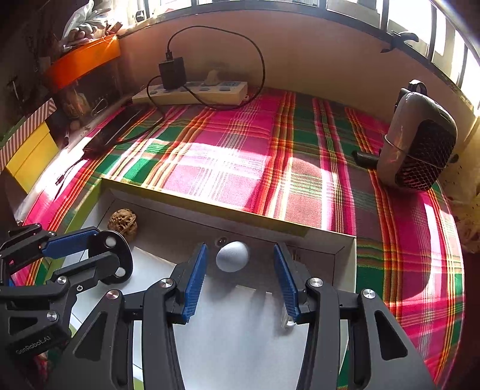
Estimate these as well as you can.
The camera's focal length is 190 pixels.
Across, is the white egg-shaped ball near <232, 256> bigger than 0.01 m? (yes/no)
yes
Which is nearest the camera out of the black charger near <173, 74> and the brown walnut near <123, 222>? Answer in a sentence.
In the depth comparison of the black charger near <173, 74> and the brown walnut near <123, 222>, the closer one is the brown walnut.
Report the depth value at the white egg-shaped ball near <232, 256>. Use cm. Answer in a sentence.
The white egg-shaped ball near <232, 256> is at a depth of 12.3 cm.
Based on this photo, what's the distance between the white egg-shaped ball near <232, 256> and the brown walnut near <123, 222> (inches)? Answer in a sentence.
The brown walnut near <123, 222> lies at a distance from the white egg-shaped ball near <232, 256> of about 3.9 in.
